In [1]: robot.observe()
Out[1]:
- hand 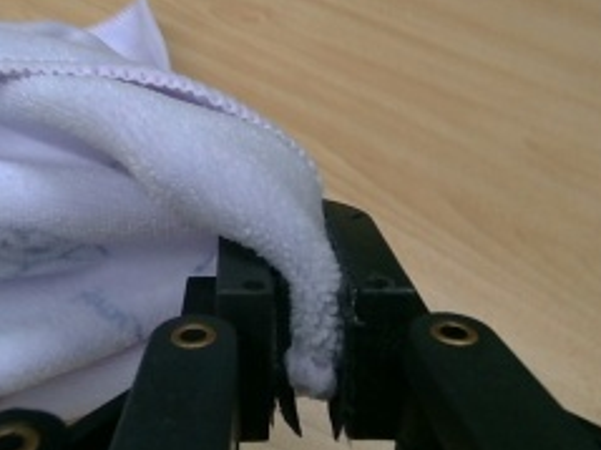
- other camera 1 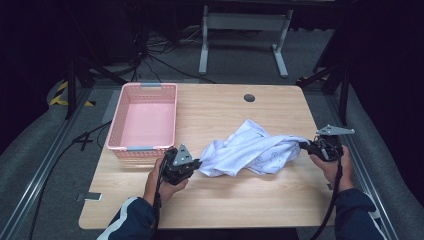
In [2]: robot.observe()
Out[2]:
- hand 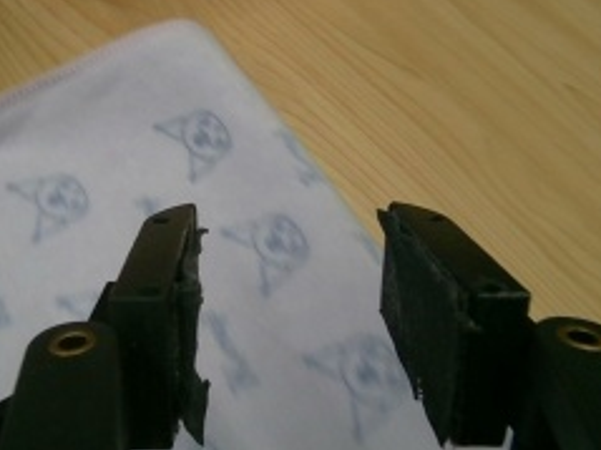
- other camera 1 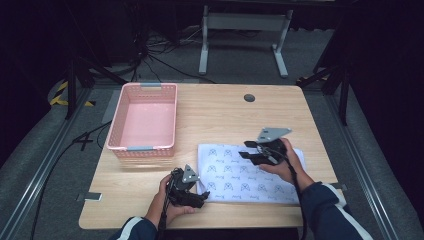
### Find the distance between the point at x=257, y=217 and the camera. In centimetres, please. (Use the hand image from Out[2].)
Around 21.6 centimetres.

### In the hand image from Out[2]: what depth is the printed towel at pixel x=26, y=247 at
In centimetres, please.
Around 18.9 centimetres.

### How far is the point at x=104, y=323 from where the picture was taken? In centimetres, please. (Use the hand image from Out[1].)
Around 12.2 centimetres.

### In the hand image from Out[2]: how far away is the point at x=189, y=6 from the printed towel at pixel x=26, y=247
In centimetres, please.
Around 15.8 centimetres.

